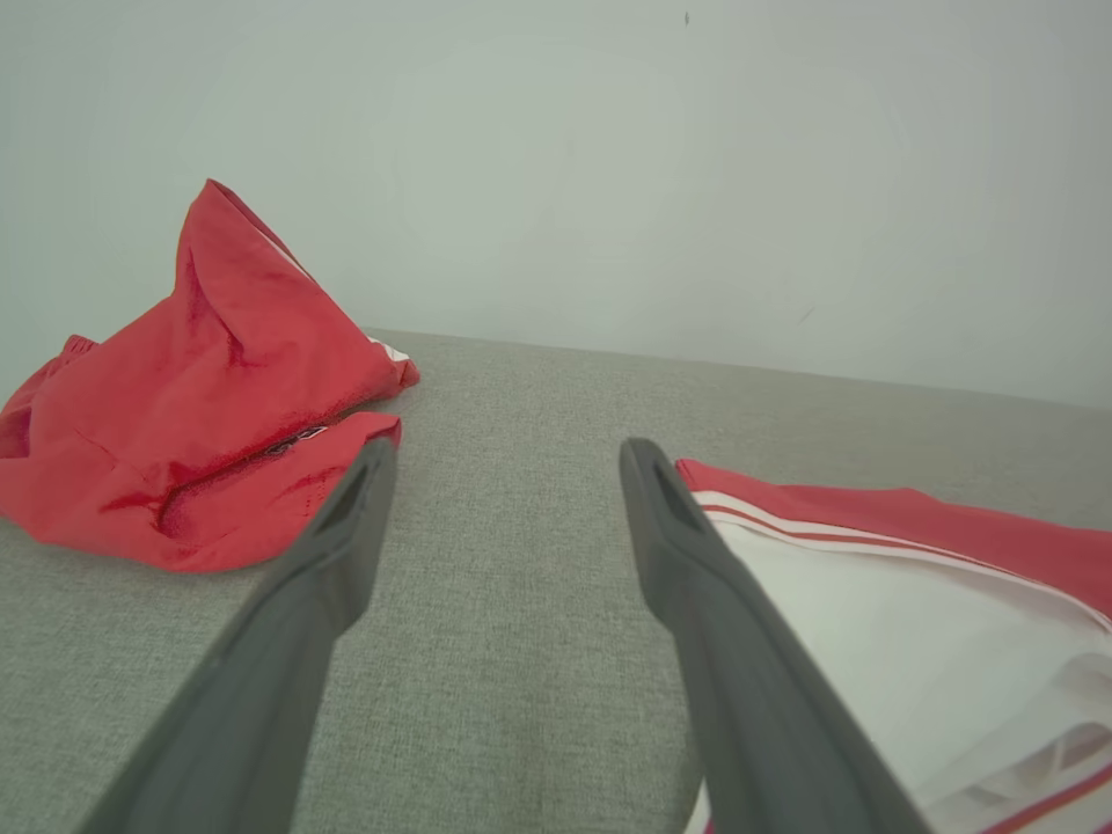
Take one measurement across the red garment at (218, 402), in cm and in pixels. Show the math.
Physical size ≈ 17.3 cm
Endpoints: (84, 549), (322, 289)
Size in pixels = √((322 - 84)² + (549 - 289)²) = 352 px
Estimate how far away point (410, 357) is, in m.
0.402
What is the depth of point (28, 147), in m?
0.551
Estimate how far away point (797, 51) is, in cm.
47.0
